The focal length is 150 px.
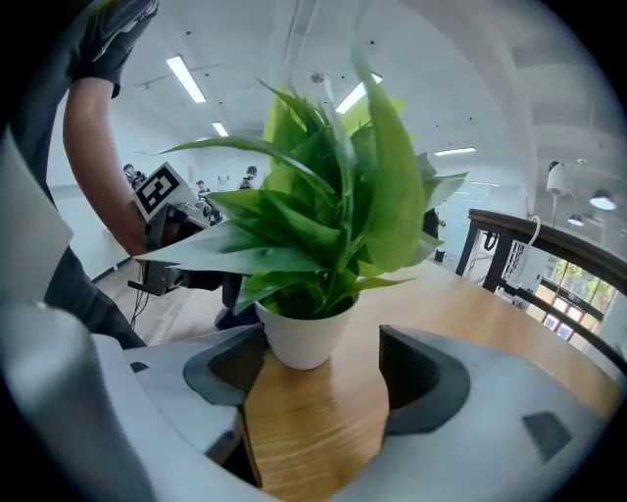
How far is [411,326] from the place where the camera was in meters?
0.23

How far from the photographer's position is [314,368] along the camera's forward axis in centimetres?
15.9

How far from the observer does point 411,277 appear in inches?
16.84

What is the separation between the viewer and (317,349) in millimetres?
142

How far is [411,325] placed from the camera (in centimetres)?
23.2

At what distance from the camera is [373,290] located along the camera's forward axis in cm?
34.8

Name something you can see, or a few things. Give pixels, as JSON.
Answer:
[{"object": "white pot", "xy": [305, 335]}]
